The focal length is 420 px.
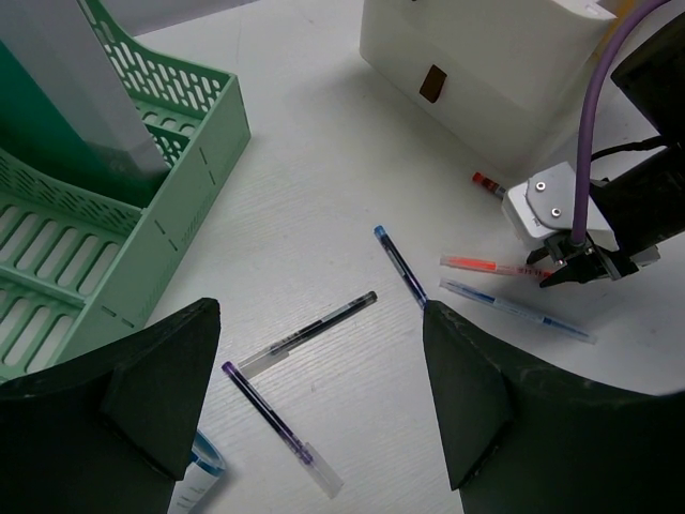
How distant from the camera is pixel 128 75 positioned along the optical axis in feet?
1.486

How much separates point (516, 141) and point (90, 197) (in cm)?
40.6

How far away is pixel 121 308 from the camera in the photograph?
1.124 ft

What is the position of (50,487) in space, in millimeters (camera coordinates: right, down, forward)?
(-45, 36, 67)

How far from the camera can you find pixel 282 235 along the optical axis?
429 mm

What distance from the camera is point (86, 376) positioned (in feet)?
0.261

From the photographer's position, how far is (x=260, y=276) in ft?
1.346

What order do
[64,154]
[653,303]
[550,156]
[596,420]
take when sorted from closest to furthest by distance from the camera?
[596,420], [64,154], [653,303], [550,156]

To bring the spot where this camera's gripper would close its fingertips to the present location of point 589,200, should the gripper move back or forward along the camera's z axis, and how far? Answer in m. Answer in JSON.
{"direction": "forward", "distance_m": 0.118}

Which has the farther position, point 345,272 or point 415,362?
point 345,272

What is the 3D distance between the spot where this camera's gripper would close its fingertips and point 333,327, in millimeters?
247

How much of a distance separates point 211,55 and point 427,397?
1.559 ft

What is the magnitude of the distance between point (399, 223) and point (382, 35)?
0.220m

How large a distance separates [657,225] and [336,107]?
0.344m

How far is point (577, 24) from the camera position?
24.4 cm

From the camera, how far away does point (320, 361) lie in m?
0.380

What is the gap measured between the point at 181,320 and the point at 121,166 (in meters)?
0.266

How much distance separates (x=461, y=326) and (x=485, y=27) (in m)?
0.262

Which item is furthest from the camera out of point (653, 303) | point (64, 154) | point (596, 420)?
point (653, 303)

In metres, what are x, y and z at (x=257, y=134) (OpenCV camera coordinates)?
(-0.088, -0.145, 0.479)

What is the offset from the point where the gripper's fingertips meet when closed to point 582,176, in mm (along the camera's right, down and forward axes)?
(154, -67, 99)

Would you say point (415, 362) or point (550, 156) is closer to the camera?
point (415, 362)

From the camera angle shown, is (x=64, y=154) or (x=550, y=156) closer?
(x=64, y=154)

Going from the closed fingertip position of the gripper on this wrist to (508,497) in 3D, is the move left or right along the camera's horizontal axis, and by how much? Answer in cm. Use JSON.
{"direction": "right", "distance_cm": 3.8}

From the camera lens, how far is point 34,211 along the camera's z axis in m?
0.423

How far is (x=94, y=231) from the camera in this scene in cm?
41.8

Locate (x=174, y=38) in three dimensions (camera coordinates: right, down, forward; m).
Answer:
(-0.206, -0.288, 0.538)
